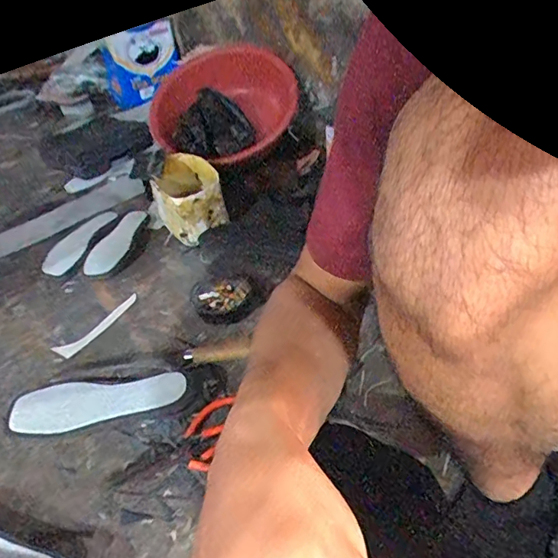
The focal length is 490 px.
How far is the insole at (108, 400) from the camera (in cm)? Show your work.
Opposite edges: (7, 423), (186, 378)
Physical size ≈ 25.8 cm
Size in pixels = √((186 − 7)² + (423 − 378)²) = 185 px
Distance = focal length × physical size ÷ size in pixels = 490 × 25.8 ÷ 185 = 68.3 cm
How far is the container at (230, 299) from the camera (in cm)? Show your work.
Opposite edges: (190, 299), (262, 299)
Physical size ≈ 12.5 cm
Size in pixels = 262 − 190 = 72 px
Distance = focal length × physical size ÷ size in pixels = 490 × 12.5 ÷ 72 = 85.1 cm
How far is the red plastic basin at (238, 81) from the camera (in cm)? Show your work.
Opposite edges: (150, 104), (298, 104)
Physical size ≈ 34.4 cm
Size in pixels = 298 − 150 = 148 px
Distance = focal length × physical size ÷ size in pixels = 490 × 34.4 ÷ 148 = 113.9 cm
